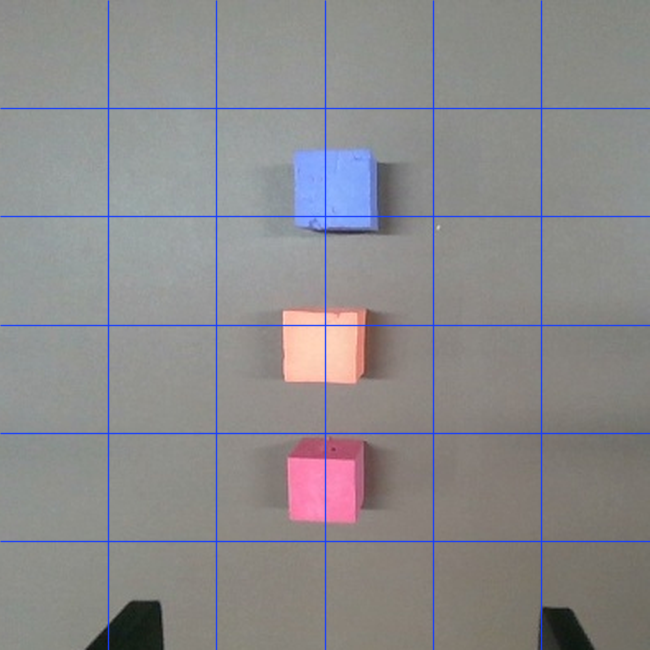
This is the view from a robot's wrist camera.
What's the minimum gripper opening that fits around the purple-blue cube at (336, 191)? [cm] 6.7 cm
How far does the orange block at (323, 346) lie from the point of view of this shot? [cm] 52.9 cm
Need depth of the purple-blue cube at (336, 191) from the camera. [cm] 50.2 cm
